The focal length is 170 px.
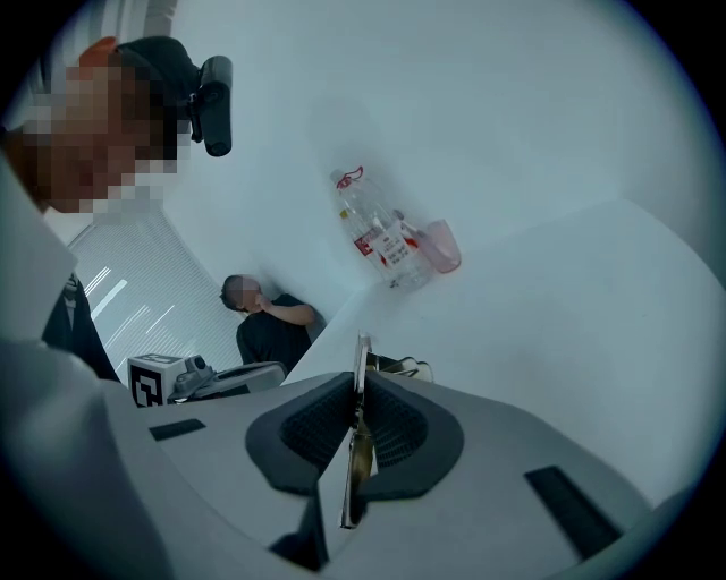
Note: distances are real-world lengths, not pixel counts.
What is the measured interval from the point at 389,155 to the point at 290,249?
0.469m

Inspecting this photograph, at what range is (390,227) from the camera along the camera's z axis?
0.346 m

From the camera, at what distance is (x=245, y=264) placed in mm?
742

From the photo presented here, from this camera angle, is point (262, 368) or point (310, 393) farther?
point (262, 368)

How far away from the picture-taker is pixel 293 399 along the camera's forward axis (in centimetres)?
6.7

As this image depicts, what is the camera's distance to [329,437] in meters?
0.073

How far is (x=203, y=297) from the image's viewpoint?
3.151 ft

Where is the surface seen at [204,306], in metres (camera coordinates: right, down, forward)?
(-1.095, 0.126, 0.952)

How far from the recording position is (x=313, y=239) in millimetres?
549

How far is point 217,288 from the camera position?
3.334ft

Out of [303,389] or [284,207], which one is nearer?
[303,389]

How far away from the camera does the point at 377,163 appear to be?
0.296 metres

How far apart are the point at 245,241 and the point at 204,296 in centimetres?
76.0

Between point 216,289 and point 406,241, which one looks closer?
point 406,241

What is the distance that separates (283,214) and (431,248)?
432 millimetres

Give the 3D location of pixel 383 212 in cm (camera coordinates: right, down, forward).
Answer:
(4.8, -16.2, 34.4)

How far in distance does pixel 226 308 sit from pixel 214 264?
0.353m
